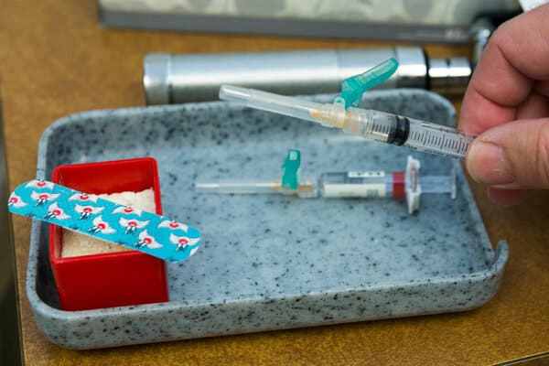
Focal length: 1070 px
Measured from the camera, the chrome cylinder at pixel (274, 71) is 511 mm away.
The vector from the small syringe at pixel (347, 186) to the speckled gray plastic tray at pixel (272, 230) has a length of 40 mm.
Depth comparison of the red plastic container at pixel (112, 265) and the speckled gray plastic tray at pixel (272, 230): the farther is the speckled gray plastic tray.
The small syringe at pixel (347, 186) has a depth from the camera of 472 mm.
Looking through the camera, the large syringe at pixel (359, 122) is about 424 mm away.
Taking depth into account, the spot at (478, 155) and the chrome cylinder at pixel (274, 71) are 129 mm apart.
